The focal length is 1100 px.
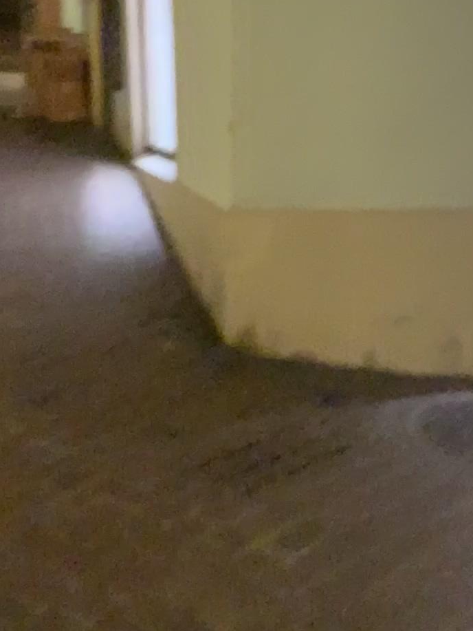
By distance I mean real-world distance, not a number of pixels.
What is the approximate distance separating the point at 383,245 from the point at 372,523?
4.74 feet

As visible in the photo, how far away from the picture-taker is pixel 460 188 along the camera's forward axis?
3977mm

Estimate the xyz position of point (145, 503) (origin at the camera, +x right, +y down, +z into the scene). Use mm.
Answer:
(-236, 489, 2863)

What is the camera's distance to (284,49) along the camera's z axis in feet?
12.8

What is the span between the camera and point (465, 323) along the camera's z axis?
404 centimetres

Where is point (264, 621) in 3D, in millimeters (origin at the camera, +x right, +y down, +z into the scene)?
(60, 657, 2339)

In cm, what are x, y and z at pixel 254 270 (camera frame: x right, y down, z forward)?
(6, -16, 401)

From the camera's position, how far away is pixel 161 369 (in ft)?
12.6

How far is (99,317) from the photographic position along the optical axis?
4387mm

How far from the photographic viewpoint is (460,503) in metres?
2.95

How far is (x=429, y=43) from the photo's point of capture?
389 centimetres

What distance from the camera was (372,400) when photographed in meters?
3.72

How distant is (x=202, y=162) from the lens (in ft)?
14.9
